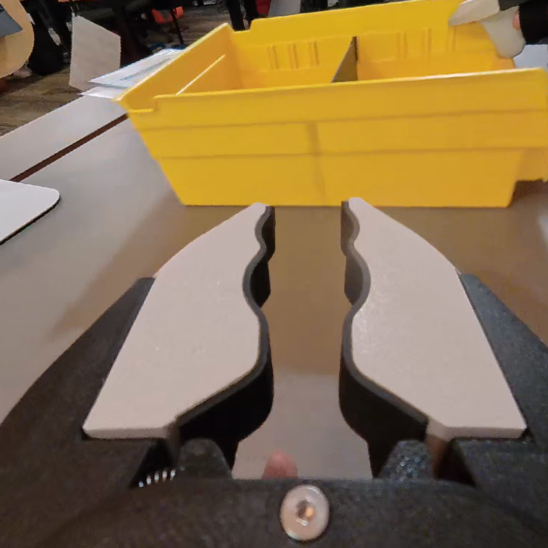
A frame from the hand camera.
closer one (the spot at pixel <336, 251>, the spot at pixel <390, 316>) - The spot at pixel <390, 316>
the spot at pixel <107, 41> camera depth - 233 cm
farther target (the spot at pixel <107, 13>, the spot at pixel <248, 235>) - The spot at pixel <107, 13>
